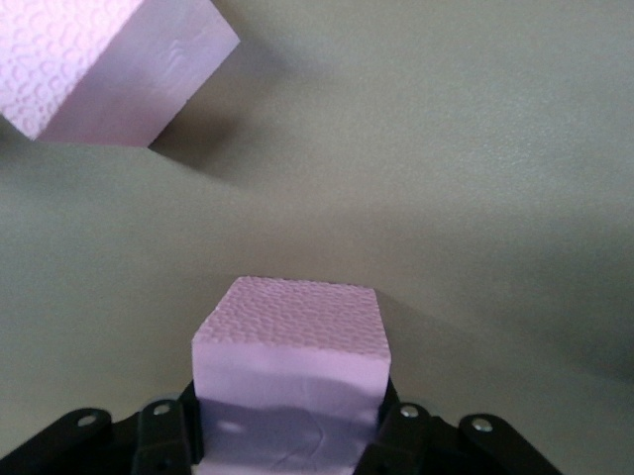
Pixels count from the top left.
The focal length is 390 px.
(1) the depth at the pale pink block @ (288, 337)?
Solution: 11.8 centimeters
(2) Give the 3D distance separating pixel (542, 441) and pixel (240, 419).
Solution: 15.2 centimeters
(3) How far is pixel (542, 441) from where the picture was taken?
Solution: 18.3 centimeters
